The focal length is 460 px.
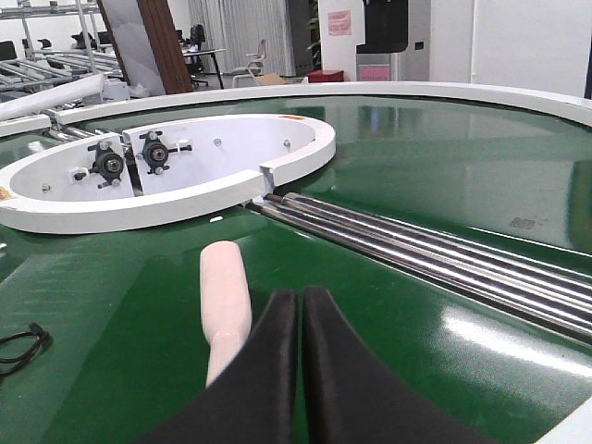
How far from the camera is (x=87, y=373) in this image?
0.376 m

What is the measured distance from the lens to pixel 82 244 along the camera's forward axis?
60.2 centimetres

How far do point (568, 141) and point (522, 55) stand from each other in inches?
107.23

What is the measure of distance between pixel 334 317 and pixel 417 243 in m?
0.444

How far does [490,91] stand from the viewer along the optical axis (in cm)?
120.5

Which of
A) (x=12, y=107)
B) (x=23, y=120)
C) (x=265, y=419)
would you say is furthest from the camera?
(x=12, y=107)

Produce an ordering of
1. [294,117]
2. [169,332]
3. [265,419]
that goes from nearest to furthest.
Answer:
1. [265,419]
2. [169,332]
3. [294,117]

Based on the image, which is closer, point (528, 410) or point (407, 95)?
point (528, 410)

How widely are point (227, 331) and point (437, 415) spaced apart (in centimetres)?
24.8

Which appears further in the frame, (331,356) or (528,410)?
(528,410)

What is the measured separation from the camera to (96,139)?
103.4 cm

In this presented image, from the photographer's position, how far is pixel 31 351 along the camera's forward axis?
1.312 feet

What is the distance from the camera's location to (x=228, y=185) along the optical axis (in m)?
0.661

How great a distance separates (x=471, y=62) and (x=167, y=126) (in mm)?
2881

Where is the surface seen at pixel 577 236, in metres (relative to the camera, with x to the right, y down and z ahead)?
(0.310, 0.032, 0.510)

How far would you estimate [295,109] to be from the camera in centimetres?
140.9

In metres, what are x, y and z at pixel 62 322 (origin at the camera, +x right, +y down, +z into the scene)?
(-0.227, 0.111, 0.446)

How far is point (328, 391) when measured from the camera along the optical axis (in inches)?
2.98

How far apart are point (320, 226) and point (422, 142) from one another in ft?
1.387

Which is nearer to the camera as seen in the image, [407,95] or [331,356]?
[331,356]

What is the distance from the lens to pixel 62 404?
34.6cm

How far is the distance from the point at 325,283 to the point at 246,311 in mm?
144

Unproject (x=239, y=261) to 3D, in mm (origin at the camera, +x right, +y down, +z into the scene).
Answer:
(-52, 49, 413)
